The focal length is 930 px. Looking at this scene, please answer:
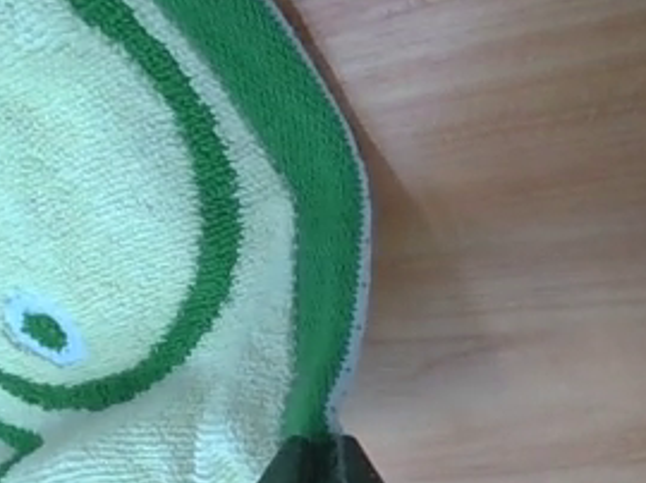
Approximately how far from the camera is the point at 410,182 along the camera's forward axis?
151 millimetres

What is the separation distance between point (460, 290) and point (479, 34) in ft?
0.155

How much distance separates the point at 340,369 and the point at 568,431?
0.045 metres

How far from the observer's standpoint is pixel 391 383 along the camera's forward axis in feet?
0.593

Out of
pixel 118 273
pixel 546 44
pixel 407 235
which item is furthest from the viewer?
pixel 118 273

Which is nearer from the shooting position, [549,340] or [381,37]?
[381,37]

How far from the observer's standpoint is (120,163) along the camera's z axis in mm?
162

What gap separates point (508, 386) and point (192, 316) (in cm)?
6.2

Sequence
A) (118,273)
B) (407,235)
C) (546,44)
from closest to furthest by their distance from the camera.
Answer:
(546,44)
(407,235)
(118,273)

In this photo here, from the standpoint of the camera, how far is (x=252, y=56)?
0.143 meters

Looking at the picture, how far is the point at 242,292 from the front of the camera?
173 millimetres

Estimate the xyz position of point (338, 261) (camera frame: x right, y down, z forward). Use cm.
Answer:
(0.3, 0.4, 16.0)

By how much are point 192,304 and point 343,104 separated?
0.055 m

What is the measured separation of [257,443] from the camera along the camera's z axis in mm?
186

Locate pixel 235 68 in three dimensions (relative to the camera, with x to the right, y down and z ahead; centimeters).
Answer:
(-1.3, -2.6, 14.6)

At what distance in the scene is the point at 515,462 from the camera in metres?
0.183

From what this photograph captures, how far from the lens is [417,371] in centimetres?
17.6

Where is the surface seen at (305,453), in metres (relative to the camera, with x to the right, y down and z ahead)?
(-0.003, 0.030, 0.130)

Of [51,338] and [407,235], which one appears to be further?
[51,338]

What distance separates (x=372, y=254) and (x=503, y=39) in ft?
0.152

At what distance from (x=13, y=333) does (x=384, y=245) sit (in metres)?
0.090

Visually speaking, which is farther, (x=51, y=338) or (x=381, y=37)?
(x=51, y=338)

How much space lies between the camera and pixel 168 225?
0.168 metres
